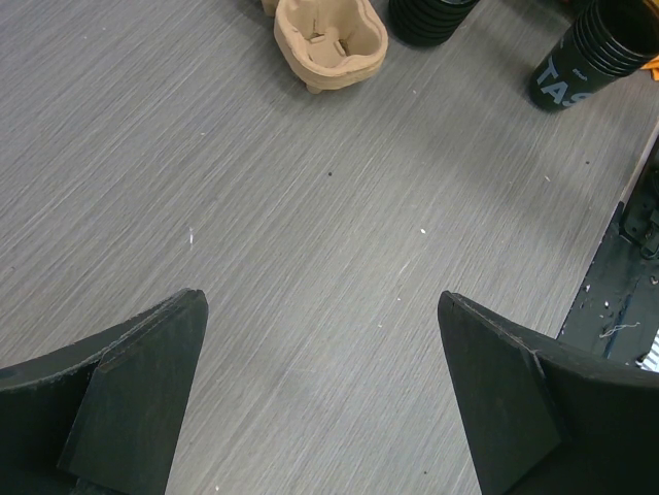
- depth at the spot at pixel (x=449, y=356) (mm): 138
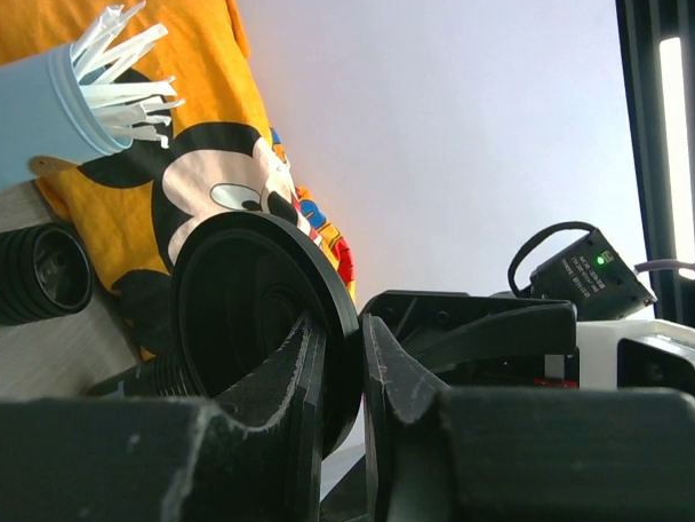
- depth at the spot at pixel (x=290, y=300) (mm): 154
